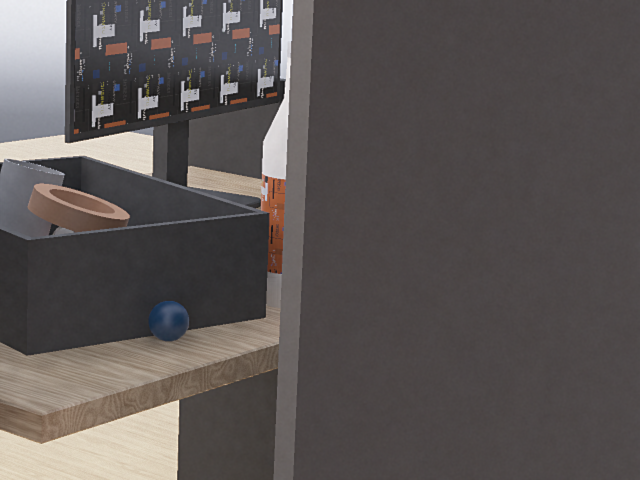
**I need to know: is the ball at pixel column 168, row 321 nearer the camera than the monitor at pixel column 168, row 70 is? (yes/no)**
yes

**In this image, is the mug at pixel column 19, row 194 over 0.85 m away from the camera? (yes/no)**
yes

**Depth of point column 231, row 289 from the viewer?**
1.87 m

**So how far away from us is point column 123, row 326 in this picture?**
1.79 m

